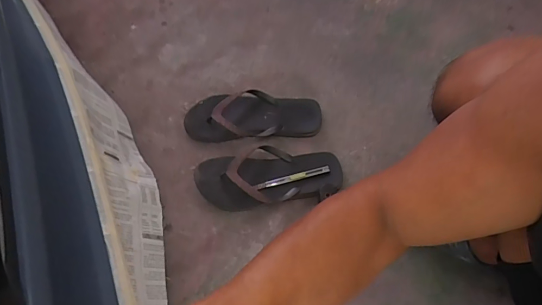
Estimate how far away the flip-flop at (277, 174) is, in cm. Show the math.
Edge pixels: (196, 185), (341, 167)
Real span ≈ 27.1 cm
Span in the image = sqrt((341 - 196)^2 + (185 - 167)^2) = 146 px
Focal length ≈ 370 px
Distance = focal length * real span / span in the image = 370 * 27.1 / 146 = 68.7 cm
